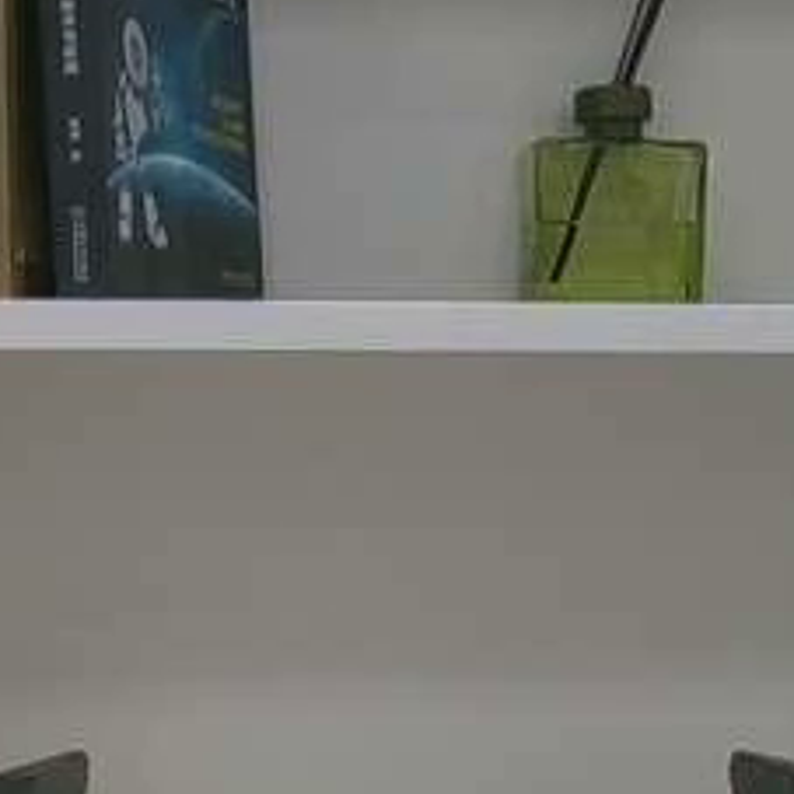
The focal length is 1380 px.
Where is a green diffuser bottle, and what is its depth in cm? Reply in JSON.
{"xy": [610, 197], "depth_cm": 71.9}
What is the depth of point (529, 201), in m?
0.718
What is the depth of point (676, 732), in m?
0.787
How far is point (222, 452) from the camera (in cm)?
75.0
